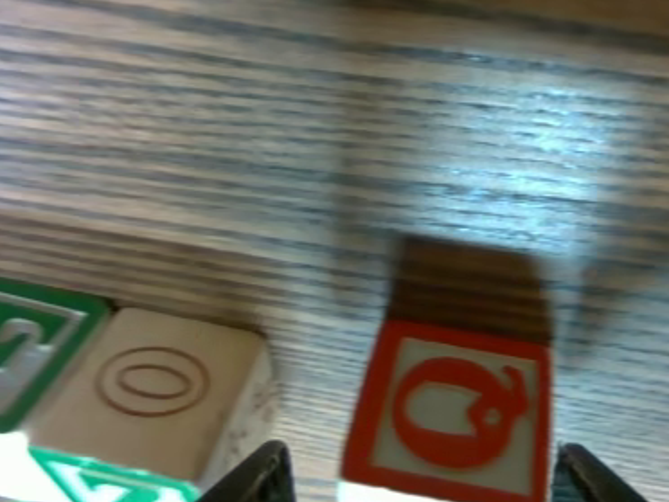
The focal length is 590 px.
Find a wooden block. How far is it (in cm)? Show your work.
Location: (443, 493)
Edges: (349, 436), (547, 471)
Apparent span = sqrt((547 - 349)^2 + (471 - 436)^2) = 201 px
Physical span: about 2.9 cm
Distance = focal length * physical span / apparent span = 590 * 2.9 / 201 = 8.5 cm
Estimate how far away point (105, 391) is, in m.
0.099
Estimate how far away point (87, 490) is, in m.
0.100
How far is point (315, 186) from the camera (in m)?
0.082
